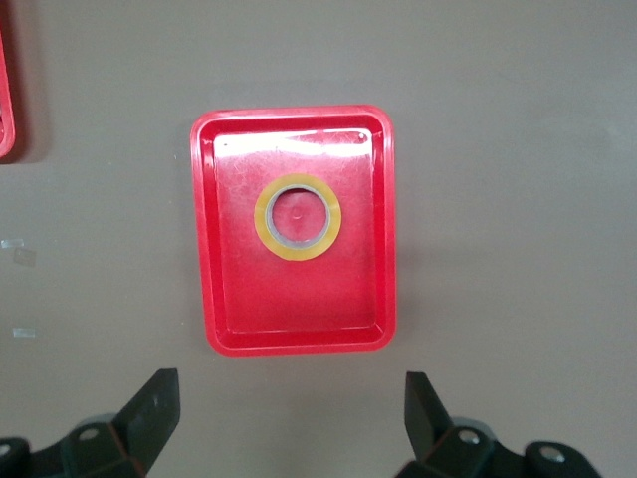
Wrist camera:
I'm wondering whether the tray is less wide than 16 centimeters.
No.
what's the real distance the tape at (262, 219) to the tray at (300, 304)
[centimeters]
14.4 centimeters.
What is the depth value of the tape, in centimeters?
49.0 centimeters.
